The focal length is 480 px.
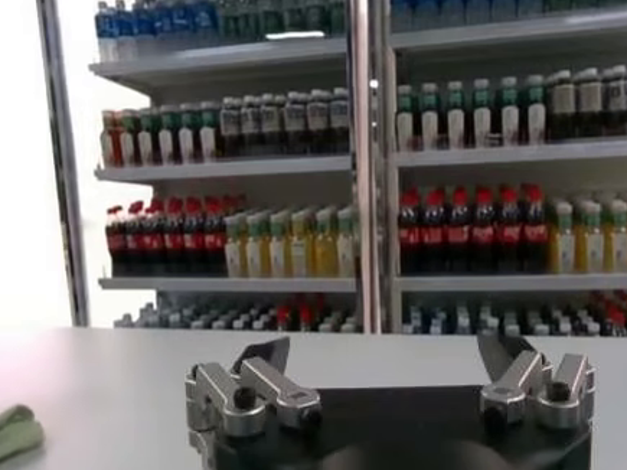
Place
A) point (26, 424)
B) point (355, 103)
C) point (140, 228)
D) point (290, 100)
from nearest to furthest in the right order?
point (26, 424)
point (355, 103)
point (290, 100)
point (140, 228)

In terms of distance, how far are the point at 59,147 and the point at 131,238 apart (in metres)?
0.99

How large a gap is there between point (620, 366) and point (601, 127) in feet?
3.08

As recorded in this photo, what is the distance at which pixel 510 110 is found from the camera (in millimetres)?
1238

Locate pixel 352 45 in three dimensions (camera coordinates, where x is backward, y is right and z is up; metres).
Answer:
(-1.234, 0.103, 0.488)

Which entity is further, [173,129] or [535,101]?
[173,129]

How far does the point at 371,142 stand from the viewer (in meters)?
1.23

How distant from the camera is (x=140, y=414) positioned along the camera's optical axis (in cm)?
49.8

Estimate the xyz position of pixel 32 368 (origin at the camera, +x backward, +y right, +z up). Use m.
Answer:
(-0.655, -0.356, -0.171)

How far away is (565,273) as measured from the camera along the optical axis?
122.1 centimetres

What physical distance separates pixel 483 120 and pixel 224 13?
835 millimetres

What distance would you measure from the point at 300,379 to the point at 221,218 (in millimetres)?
1045

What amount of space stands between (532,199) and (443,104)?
363mm

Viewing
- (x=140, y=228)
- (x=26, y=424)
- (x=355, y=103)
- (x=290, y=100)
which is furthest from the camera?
(x=140, y=228)

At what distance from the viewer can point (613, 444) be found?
14.16 inches

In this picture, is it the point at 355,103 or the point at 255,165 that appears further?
the point at 255,165

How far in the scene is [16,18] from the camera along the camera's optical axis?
7.645ft

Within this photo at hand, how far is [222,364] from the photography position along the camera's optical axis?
24.06 inches

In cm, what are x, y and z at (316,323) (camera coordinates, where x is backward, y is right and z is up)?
(-148.1, 1.3, -27.3)

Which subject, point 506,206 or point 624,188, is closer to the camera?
point 506,206

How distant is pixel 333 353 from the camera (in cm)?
61.1

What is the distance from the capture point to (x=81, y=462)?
42.4cm

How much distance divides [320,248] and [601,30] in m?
0.98
